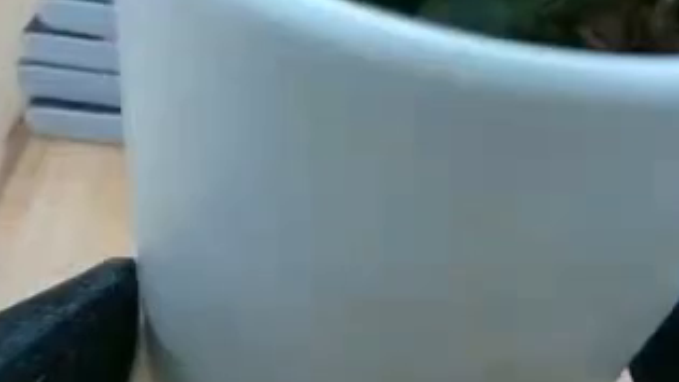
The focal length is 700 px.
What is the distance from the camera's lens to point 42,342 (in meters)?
0.08

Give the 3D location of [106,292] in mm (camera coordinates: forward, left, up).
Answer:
(90, 30, -13)

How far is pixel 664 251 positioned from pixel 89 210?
0.09 m

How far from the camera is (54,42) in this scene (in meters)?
0.12

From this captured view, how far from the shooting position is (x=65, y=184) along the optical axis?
0.393 ft

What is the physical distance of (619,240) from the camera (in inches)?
2.26

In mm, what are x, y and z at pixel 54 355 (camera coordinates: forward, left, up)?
(76, 31, -18)

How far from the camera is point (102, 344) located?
86 millimetres

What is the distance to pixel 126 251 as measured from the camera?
11.1cm

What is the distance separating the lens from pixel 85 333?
8.2cm

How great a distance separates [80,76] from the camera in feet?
0.42

